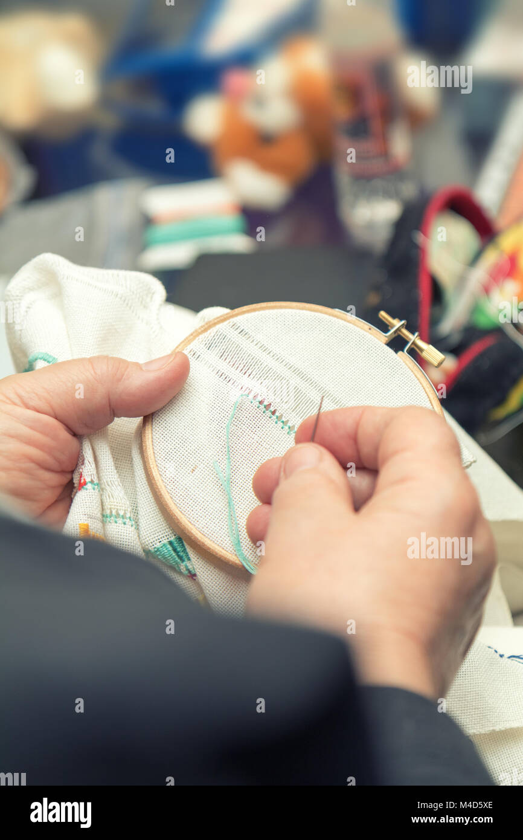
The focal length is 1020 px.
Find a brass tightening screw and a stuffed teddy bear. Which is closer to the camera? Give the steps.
Brass tightening screw: pixel (413, 339), depth ≈ 51.4 cm
Stuffed teddy bear: pixel (267, 124), depth ≈ 106.1 cm
Depths: 51.4 < 106.1
Answer: brass tightening screw
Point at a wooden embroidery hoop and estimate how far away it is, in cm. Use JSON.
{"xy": [356, 322], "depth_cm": 51.8}
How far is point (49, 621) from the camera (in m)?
0.338
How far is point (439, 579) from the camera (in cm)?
39.2
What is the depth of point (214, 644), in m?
0.333
